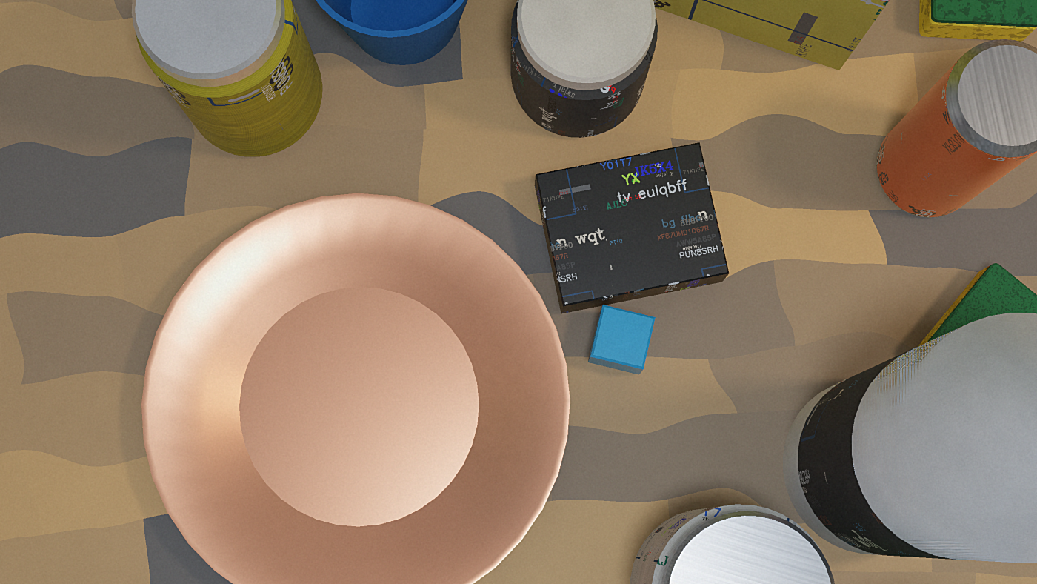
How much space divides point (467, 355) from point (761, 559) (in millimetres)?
207

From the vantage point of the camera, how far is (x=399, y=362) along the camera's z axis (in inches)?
30.13

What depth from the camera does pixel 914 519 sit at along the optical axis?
0.555m

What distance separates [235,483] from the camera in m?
0.751

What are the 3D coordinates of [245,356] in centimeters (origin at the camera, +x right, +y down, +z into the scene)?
(-13.7, 3.2, 76.4)

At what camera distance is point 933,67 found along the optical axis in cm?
79.6

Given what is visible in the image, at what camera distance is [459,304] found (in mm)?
766

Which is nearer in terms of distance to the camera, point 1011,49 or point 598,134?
point 1011,49

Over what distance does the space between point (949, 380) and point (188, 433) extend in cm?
38.9

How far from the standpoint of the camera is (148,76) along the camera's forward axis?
0.792 metres

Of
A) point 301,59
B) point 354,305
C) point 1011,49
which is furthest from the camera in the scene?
point 354,305

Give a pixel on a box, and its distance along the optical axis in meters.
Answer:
[630, 227], 0.753 meters

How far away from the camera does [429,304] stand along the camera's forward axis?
769 millimetres

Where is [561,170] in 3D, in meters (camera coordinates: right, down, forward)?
(0.021, -0.060, 0.758)

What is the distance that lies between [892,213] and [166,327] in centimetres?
37.4

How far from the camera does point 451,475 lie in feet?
2.482

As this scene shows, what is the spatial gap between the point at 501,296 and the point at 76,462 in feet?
0.750

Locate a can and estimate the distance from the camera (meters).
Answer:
(964, 131), 0.655 meters

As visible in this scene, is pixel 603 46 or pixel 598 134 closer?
pixel 603 46
